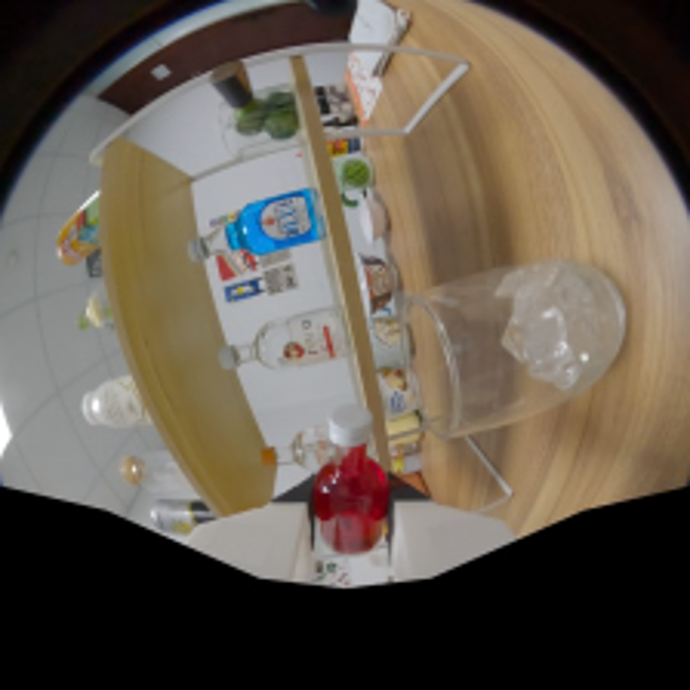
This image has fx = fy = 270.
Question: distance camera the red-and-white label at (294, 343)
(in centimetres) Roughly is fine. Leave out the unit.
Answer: 18

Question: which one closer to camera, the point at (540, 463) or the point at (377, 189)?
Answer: point at (540, 463)

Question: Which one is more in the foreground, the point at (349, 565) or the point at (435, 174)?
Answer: point at (435, 174)

